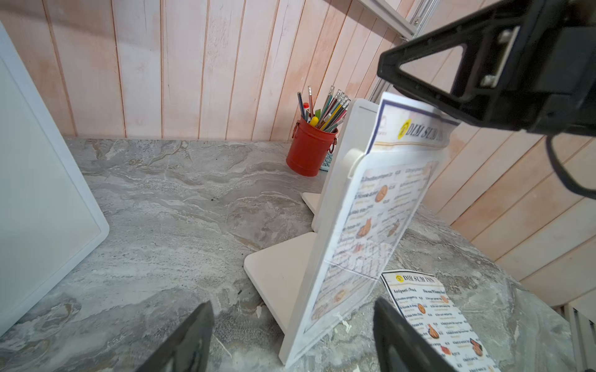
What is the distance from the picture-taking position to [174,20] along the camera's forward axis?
0.366m

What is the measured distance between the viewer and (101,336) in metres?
0.186

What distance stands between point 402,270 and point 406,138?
0.318 m

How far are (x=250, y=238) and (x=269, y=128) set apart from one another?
1.258ft

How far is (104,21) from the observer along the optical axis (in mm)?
309

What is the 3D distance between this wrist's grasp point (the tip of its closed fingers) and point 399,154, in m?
0.116

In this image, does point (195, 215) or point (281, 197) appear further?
point (281, 197)

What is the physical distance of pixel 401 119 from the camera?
5.04 inches

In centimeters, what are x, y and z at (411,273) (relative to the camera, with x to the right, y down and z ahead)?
(21.7, 14.2, 38.0)

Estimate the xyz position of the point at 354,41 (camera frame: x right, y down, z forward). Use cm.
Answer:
(18.0, -40.9, 61.0)

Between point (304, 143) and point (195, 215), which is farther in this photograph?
point (304, 143)

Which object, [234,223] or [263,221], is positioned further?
[263,221]

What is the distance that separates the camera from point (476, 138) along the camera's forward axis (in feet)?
1.996

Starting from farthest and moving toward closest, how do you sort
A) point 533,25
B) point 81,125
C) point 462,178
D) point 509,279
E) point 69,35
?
1. point 462,178
2. point 509,279
3. point 81,125
4. point 69,35
5. point 533,25

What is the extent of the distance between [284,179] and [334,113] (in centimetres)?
17.7

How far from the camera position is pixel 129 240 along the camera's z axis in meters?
0.257

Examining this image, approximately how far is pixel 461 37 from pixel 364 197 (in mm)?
107

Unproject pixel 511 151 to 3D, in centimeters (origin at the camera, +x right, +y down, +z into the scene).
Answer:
(58.7, -9.9, 55.8)

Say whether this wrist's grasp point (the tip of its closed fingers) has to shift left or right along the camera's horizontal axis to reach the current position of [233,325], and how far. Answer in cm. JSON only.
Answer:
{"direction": "left", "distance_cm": 6.5}

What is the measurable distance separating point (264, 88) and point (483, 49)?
1.600 feet

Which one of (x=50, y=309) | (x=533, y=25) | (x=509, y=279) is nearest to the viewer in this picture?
(x=533, y=25)

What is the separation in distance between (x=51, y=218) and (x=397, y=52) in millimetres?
315

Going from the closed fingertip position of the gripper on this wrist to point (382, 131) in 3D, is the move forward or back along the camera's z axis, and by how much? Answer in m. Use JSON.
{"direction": "forward", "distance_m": 0.025}

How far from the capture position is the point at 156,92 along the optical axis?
0.408 meters

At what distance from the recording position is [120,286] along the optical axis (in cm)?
21.8

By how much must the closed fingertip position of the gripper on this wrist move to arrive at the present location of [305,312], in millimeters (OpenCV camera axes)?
(10, 45, 78)

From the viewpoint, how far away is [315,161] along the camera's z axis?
502 mm
